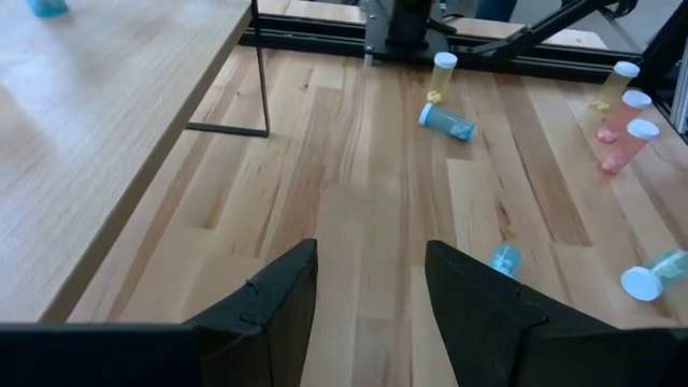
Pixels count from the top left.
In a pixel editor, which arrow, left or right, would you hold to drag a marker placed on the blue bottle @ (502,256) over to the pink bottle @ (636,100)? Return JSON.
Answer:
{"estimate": "right"}
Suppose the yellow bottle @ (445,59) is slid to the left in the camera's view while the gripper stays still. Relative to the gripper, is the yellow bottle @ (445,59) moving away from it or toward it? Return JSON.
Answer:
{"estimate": "toward it"}
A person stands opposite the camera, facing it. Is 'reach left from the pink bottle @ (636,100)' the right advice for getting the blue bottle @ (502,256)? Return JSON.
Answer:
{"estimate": "no"}
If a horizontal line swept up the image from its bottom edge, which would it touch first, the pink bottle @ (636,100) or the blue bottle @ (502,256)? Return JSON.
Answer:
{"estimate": "the blue bottle"}
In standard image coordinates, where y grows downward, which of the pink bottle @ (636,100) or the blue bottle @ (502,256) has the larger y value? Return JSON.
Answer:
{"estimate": "the blue bottle"}
